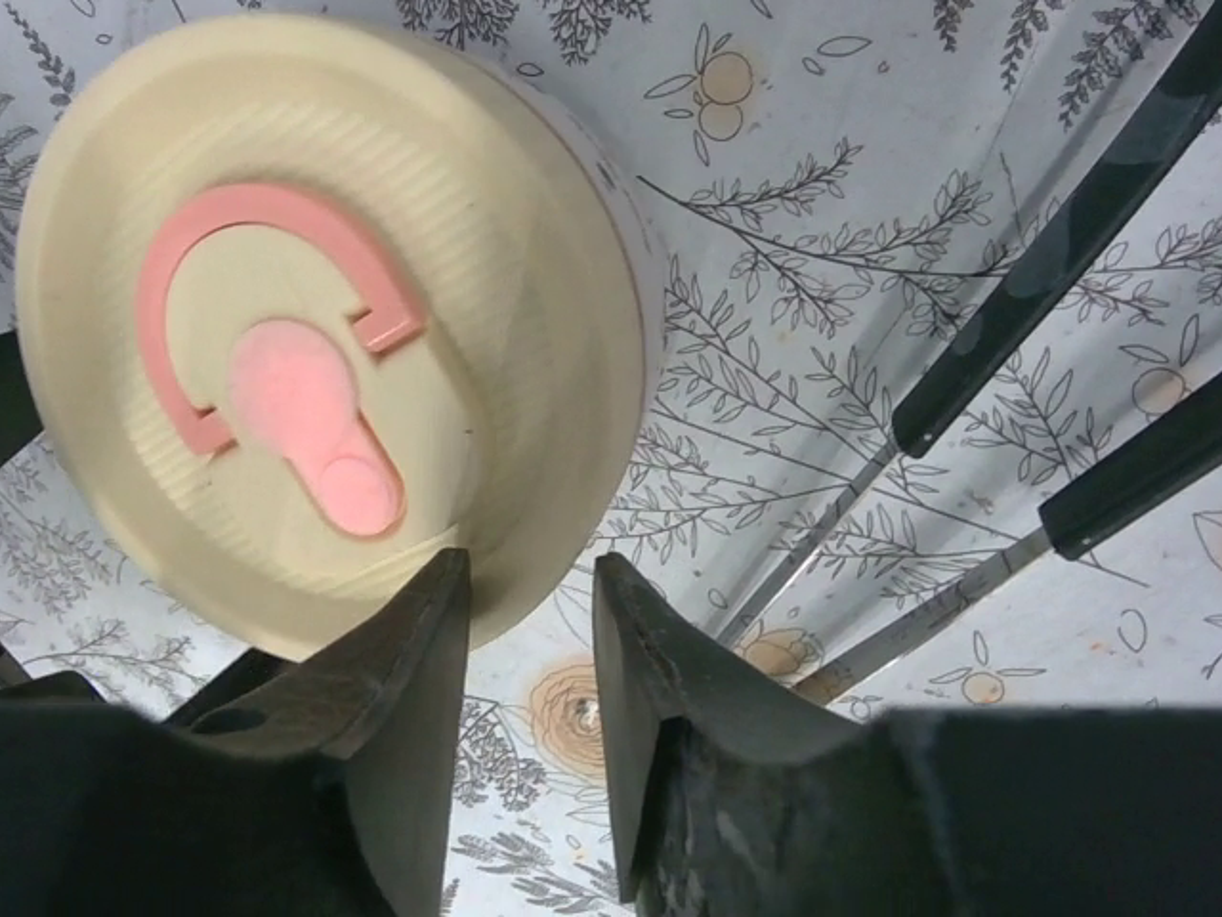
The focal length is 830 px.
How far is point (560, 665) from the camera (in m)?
0.23
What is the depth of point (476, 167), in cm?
12.0
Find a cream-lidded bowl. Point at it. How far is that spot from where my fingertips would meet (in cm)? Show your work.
Where the fingertips would meet: pixel (530, 570), depth ≈ 14.9 cm
Cream-lidded bowl: pixel (451, 220), depth ≈ 12.5 cm
Forward = object depth - fingertip depth = 12.5 - 14.9 = -2.4 cm
Right of the fingertips ≈ -1.2 cm
Down from the fingertips ≈ -5.6 cm
Straight-line distance = √(forward² + right² + down²) = √((-2.4)² + (-1.2)² + (-5.6)²) = 6.2 cm
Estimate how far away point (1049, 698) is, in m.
0.19
